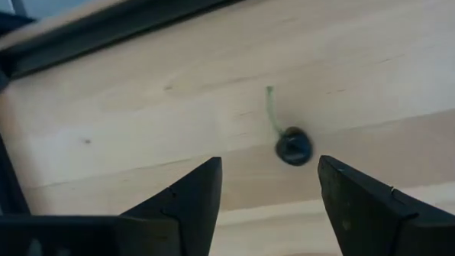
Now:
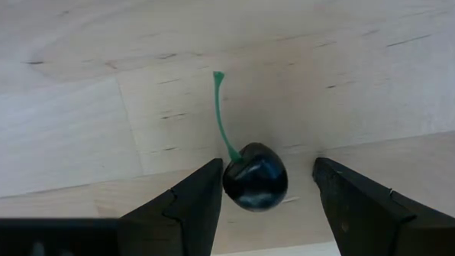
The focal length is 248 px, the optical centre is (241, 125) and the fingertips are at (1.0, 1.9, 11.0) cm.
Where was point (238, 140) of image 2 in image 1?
[284, 124]
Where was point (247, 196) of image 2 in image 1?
[289, 156]
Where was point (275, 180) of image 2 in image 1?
[306, 149]
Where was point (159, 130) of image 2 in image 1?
[234, 123]
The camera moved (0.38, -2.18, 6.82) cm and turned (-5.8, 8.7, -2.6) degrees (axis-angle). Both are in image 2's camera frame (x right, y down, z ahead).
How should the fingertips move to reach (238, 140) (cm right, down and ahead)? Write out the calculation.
In image 1: (284, 124)
Lens distortion: small
Without the rotation = (284, 124) rotated by (5.8, -8.7, 2.6) degrees = (247, 100)
Disparity in y = 100 - 140 = -40 px
Pixels from centre = 100 - 125 = -25 px
Depth = (focal length * move down - pixels from centre * move ahead) / disparity = (248 * (-2.18) - (-25) * 6.82) / (-40) = (-540.64 - (-170.5)) / (-40) = -370.14 / (-40) = 9.3 cm
Right of the camera = (x - centre x) * depth / focal length = (238 - 241) * 9.3 / 248 = -0.1 cm
Down from the camera = (y - centre y) * depth / focal length = (140 - 125) * 9.3 / 248 = 0.6 cm
From the fingertips = (right, down, depth) - fingertips = (-0.1, 0.6, 9.3) - (1.0, 1.9, 11.0) = (-1.1, -1.3, -1.7) cm
Between the fingers? no
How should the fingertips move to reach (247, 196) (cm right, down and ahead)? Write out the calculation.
In image 1: (289, 156)
Lens distortion: small
Without the rotation = (289, 156) rotated by (5.8, -8.7, 2.6) degrees = (250, 132)
Disparity in y = 132 - 196 = -64 px
Pixels from centre = 132 - 125 = 7 px
Depth = (focal length * move down - pixels from centre * move ahead) / disparity = (248 * (-2.18) - 7 * 6.82) / (-64) = (-540.64 - 47.74) / (-64) = -588.38 / (-64) = 9.2 cm
Right of the camera = (x - centre x) * depth / focal length = (247 - 241) * 9.2 / 248 = 0.2 cm
Down from the camera = (y - centre y) * depth / focal length = (196 - 125) * 9.2 / 248 = 2.6 cm
From the fingertips = (right, down, depth) - fingertips = (0.2, 2.6, 9.2) - (1.0, 1.9, 11.0) = (-0.8, 0.7, -1.8) cm
Between the fingers? yes
